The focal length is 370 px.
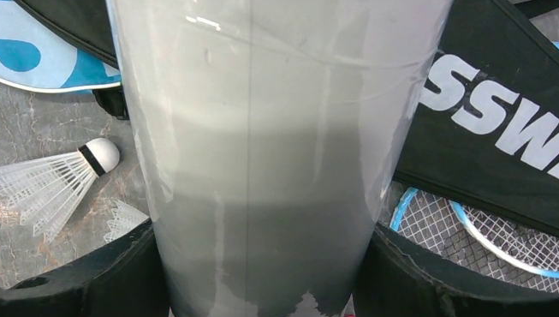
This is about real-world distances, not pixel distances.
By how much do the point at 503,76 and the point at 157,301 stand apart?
32.7cm

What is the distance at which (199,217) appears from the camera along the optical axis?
0.075 m

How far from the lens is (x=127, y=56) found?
6.2 centimetres

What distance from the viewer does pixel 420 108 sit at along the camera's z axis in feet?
1.009

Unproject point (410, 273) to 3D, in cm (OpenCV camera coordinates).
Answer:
(2.9, 2.5, 8.1)

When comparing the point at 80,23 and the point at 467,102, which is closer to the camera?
the point at 80,23

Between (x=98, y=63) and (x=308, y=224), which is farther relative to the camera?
(x=98, y=63)

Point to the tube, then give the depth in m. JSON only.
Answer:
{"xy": [274, 134], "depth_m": 0.060}

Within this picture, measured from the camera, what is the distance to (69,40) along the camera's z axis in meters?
0.246

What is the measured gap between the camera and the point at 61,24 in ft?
0.786

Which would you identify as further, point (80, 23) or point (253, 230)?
point (80, 23)

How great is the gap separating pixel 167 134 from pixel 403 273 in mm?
60

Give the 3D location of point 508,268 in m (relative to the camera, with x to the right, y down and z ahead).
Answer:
(0.227, 0.110, 0.370)

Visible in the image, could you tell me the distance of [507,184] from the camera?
1.068 feet

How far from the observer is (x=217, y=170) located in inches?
2.57

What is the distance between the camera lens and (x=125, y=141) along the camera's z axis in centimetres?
29.3

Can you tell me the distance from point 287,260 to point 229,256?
0.50 inches

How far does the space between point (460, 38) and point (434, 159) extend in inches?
3.96
